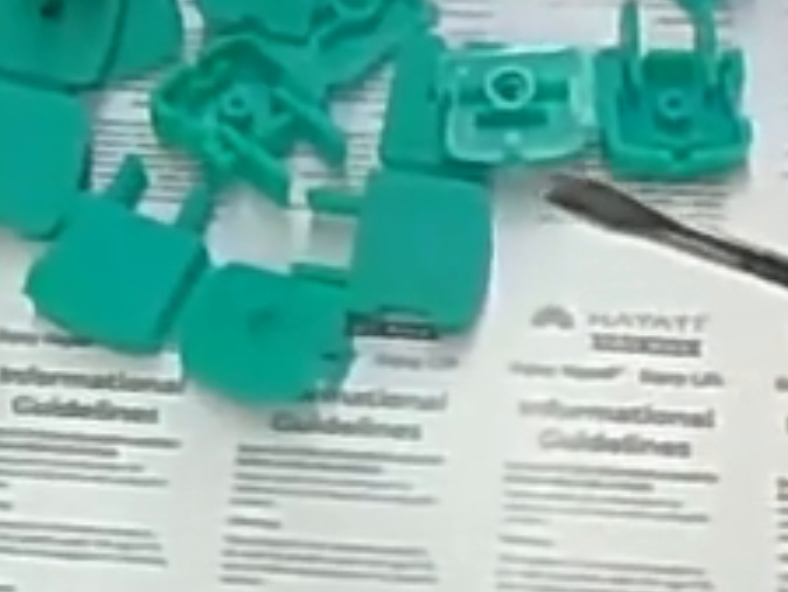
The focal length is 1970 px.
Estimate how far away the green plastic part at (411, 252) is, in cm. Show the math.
Edges: (432, 175), (432, 333)
True size ~ 2.1 cm
Size in pixels = 333 - 175 = 158 px
Distance = focal length * true size / size in pixels = 1970 * 2.1 / 158 = 26.2 cm
